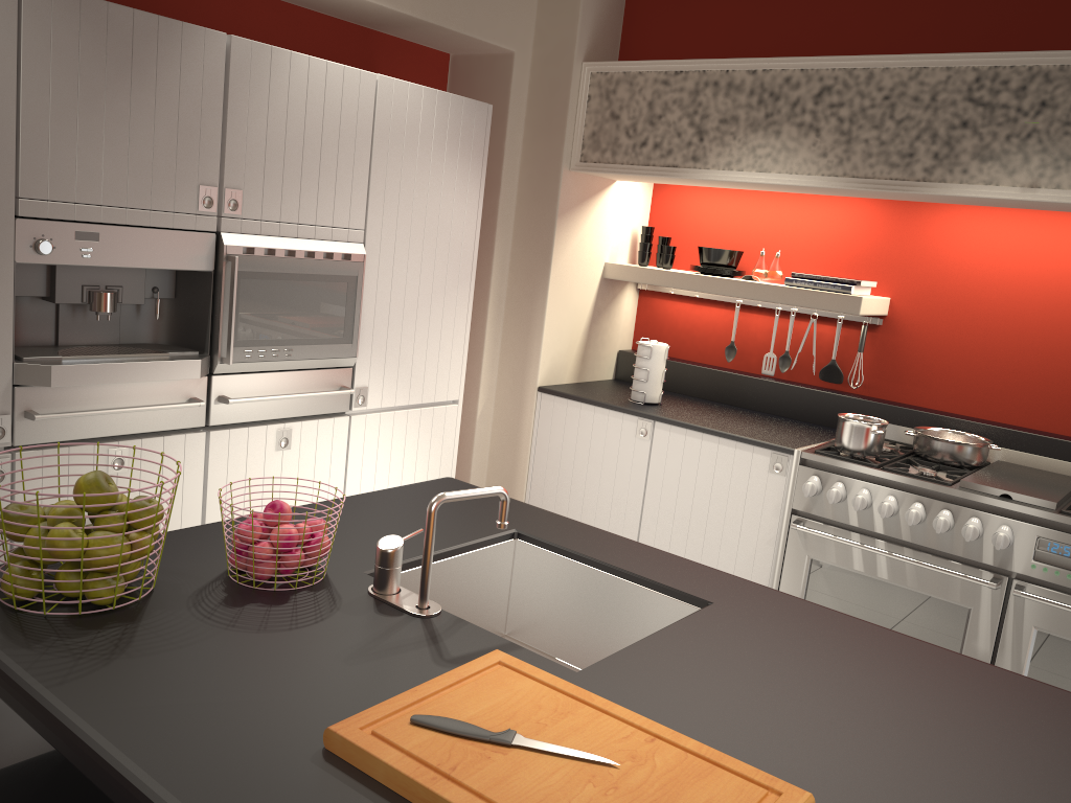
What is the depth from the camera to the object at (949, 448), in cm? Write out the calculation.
Opposite edges: (906, 433), (991, 450)
Actual size across the view ≈ 36.4 cm
Size in the image = √((991 − 906)² + (450 − 433)²) = 87 px
Focal length ≈ 930 px
Depth = focal length × actual size / size in the image = 930 × 36.4 / 87 = 389.1 cm
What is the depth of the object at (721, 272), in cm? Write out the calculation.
Opposite edges: (691, 269), (745, 275)
Actual size across the view ≈ 27.7 cm
Size in the image = √((745 − 691)² + (275 − 269)²) = 54 px
Depth = focal length × actual size / size in the image = 930 × 27.7 / 54 = 477.1 cm
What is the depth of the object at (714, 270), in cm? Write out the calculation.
Opposite edges: (690, 267), (743, 272)
Actual size across the view ≈ 27.1 cm
Size in the image = √((743 − 690)² + (272 − 267)²) = 53 px
Depth = focal length × actual size / size in the image = 930 × 27.1 / 53 = 475.5 cm
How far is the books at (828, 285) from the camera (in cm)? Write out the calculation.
Opposite edges: (784, 279), (871, 290)
Actual size across the view ≈ 40.3 cm
Size in the image = √((871 − 784)² + (290 − 279)²) = 88 px
Depth = focal length × actual size / size in the image = 930 × 40.3 / 88 = 425.9 cm
